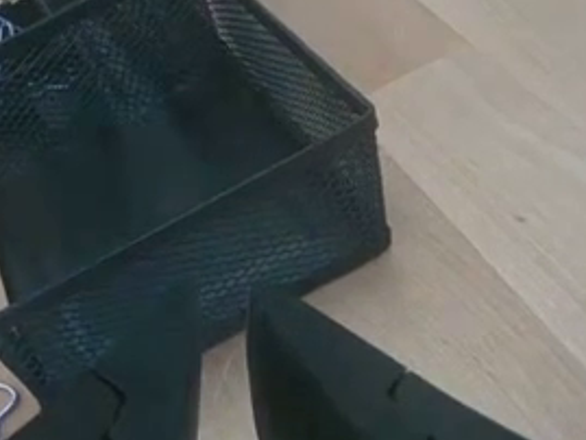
deeper of point [502, 92] and point [306, 295]:
point [502, 92]
nearest pick (point [51, 197], point [408, 284]):
point [408, 284]
depth of point [473, 153]:
22.1 cm
